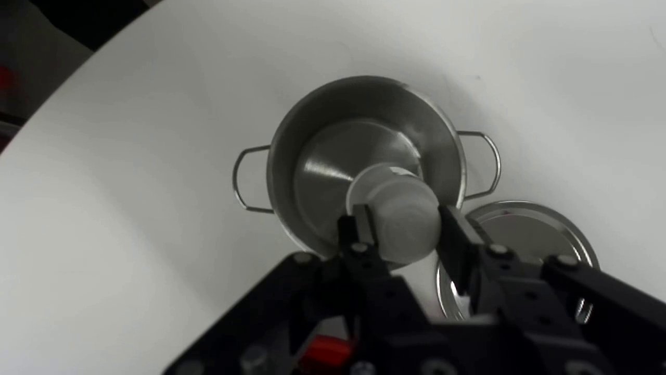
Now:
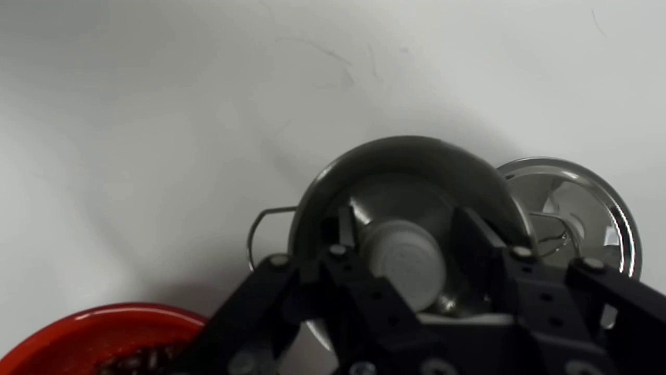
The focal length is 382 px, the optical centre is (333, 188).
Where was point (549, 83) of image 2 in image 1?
[613, 98]
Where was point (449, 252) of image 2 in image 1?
moved
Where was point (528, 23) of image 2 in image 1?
[591, 42]
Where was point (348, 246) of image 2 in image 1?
on the gripper
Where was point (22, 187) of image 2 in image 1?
[141, 230]
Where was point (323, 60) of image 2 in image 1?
hidden
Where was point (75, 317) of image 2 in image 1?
hidden
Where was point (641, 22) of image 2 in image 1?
out of view
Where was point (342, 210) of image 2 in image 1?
moved
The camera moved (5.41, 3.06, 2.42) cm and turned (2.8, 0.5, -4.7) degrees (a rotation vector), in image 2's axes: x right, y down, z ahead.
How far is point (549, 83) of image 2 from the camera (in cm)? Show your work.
In image 1: (613, 98)
Lens distortion: small
With the camera's turn undone = (613, 98) rotated by (-2.8, -0.5, 4.7) degrees = (611, 141)
Disparity in x = 611 - 549 = 62 px
Pixels from centre = 611 - 333 = 278 px
Depth = (focal length · move right - pixels from centre · move ahead) / disparity = (382 · 5.41 - 278 · 2.42) / 62 = (2066.62 - 672.76) / 62 = 1393.86 / 62 = 22.5 cm
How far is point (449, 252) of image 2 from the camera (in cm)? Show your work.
In image 1: it moved, so can't triangulate
Depth ≈ 17.5 cm
